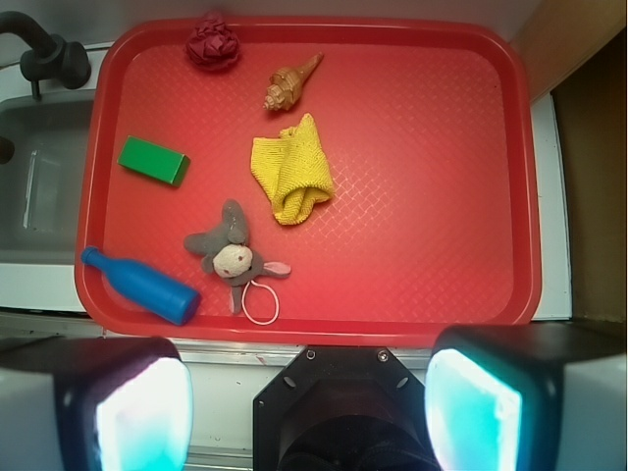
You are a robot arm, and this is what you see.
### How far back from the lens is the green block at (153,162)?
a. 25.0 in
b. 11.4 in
b

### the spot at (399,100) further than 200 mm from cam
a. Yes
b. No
a

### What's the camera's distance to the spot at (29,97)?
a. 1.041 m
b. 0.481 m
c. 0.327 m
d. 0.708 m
c

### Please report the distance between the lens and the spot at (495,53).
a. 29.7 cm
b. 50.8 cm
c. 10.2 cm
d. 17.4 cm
a

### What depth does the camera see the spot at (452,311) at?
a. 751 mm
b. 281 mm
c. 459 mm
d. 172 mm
b

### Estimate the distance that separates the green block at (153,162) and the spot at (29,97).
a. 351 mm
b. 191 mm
b

